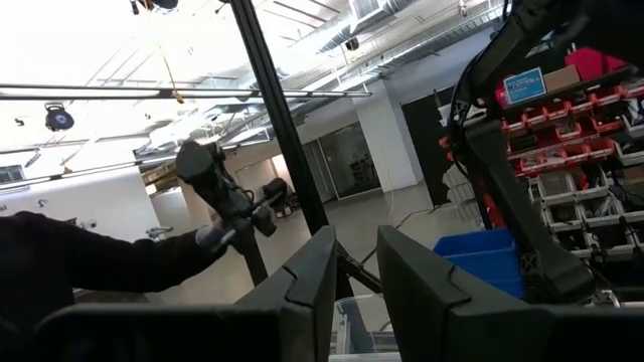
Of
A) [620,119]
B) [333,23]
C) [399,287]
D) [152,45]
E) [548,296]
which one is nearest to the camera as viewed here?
[399,287]

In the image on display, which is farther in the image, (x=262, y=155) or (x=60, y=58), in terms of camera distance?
(x=262, y=155)

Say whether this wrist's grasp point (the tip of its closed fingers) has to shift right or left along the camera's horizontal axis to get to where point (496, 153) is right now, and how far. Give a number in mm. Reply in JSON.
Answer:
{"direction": "right", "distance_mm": 268}

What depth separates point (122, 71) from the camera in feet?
11.352

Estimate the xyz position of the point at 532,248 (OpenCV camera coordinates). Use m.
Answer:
(0.316, 0.099, 0.489)

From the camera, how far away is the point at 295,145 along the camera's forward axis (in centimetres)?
65.0

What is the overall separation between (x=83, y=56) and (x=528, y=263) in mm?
3833

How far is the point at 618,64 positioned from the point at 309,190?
185.3 cm

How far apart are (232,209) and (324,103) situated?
17.377 ft

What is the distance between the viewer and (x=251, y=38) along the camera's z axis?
25.11 inches

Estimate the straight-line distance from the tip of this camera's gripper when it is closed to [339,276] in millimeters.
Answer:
580

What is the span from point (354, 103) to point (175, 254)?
209.94 inches

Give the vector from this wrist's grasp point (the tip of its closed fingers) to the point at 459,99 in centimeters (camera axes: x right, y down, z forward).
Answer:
(20.7, -15.3, 41.0)

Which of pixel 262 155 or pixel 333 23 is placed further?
pixel 262 155

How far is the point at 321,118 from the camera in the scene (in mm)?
5714

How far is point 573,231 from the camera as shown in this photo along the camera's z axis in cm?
181.8

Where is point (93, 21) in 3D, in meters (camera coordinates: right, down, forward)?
(-1.933, -1.360, 2.722)

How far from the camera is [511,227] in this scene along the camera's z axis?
0.511m

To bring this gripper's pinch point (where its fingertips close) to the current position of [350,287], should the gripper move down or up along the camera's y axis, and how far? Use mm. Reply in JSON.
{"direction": "down", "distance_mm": 195}

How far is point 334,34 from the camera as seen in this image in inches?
157.39

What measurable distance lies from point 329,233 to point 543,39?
447mm

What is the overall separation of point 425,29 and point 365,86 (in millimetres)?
1307

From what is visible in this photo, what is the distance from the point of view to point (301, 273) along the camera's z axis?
0.071 metres

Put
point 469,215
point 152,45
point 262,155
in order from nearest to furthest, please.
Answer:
point 469,215
point 152,45
point 262,155

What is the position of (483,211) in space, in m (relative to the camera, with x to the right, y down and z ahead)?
(1.220, 0.216, 2.472)

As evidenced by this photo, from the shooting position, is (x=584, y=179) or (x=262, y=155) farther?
(x=262, y=155)

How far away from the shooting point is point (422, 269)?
71 millimetres
